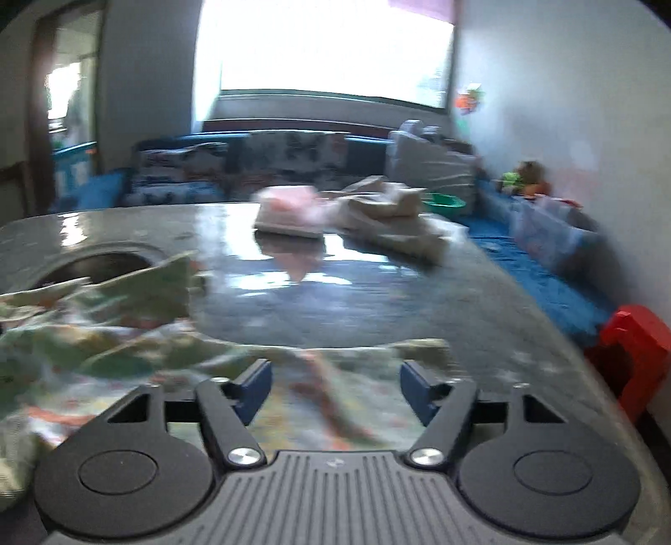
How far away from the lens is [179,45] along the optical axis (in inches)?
53.51

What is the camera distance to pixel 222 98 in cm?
208.8

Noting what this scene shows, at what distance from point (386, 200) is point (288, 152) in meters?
1.38

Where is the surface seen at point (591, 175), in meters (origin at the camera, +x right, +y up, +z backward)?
(1.293, 0.576, -1.090)

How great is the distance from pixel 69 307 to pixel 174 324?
13.9 centimetres

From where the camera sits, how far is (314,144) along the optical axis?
1689mm

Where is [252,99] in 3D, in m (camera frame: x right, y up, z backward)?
(-0.680, 1.551, -2.136)

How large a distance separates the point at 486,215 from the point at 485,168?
0.55 meters

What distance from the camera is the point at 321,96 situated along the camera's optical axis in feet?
7.26

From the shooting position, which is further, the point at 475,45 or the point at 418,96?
the point at 418,96

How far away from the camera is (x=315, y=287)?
354 mm

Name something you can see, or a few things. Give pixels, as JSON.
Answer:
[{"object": "red stool", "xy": [633, 352]}]

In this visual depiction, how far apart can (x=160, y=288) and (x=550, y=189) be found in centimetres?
189.2

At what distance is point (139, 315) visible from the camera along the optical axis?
0.856 feet

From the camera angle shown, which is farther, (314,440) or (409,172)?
(409,172)

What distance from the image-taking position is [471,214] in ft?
5.73

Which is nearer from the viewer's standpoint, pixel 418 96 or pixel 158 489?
pixel 158 489

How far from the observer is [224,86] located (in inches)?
84.87
